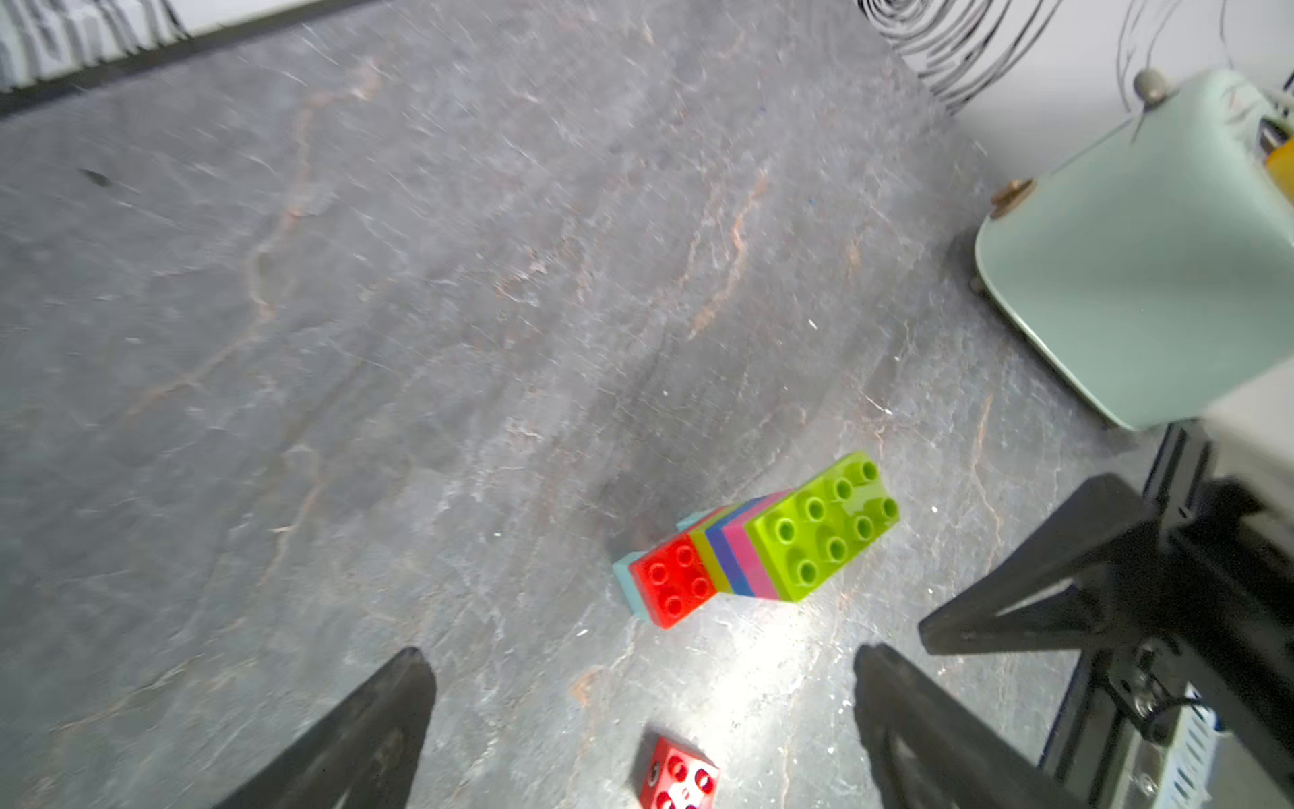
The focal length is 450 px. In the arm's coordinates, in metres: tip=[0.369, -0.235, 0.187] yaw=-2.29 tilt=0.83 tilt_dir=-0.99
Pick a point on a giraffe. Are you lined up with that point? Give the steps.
Giraffe: at (757, 546)
Going straight down, the gripper lands at: (555, 603)
Gap right in the image ≈ 0.064 m
Gap up in the image ≈ 0.026 m
Image right, in the arm's axes = (cos(yaw), sin(yaw)) = (cos(-2.29), sin(-2.29)) = (-0.659, -0.752)
Image up, in the arm's axes = (-sin(yaw), cos(yaw)) = (0.752, -0.659)
Move = gap right × image right + gap up × image up = 0.064 × (-0.659, -0.752) + 0.026 × (0.752, -0.659) = (-0.023, -0.065) m
New position = tip + move = (0.369, -0.235) + (-0.023, -0.065) = (0.346, -0.300) m
Length of the move = √((-0.023)² + (-0.065)²) = 0.069 m
Lined up (within 0.02 m)? 0.069 ≥ 0.02, so no
